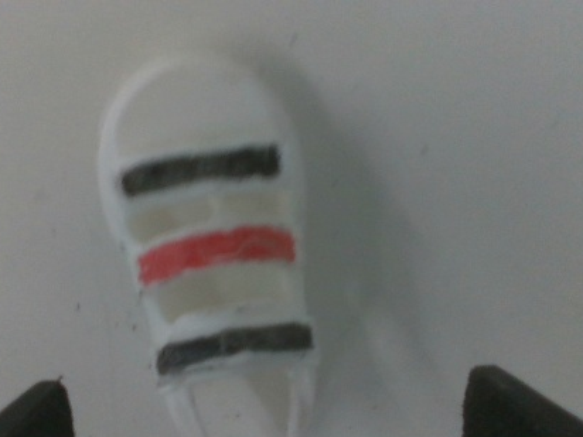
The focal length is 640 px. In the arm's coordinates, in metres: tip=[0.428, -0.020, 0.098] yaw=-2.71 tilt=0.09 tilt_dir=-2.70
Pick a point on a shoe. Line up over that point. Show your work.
Shoe: at (215, 306)
Spot straight below the gripper: (252, 297)
Offset right in the image: about -0.010 m
Offset up in the image: about -0.002 m
Image right, in the arm's axes = (cos(yaw), sin(yaw)) = (cos(-2.71), sin(-2.71)) = (-0.908, -0.418)
Image up, in the arm's axes = (-sin(yaw), cos(yaw)) = (0.418, -0.908)
Move = offset right * image right + offset up * image up = -0.010 * (-0.908, -0.418) + (-0.002) * (0.418, -0.908) = (0.008, 0.006) m
New position = tip + move = (0.428, -0.020) + (0.008, 0.006) = (0.436, -0.014) m
Length of the move = sqrt(0.008^2 + 0.006^2) = 0.010 m
Already lined up (within 0.02 m)? 0.010 < 0.02, so yes
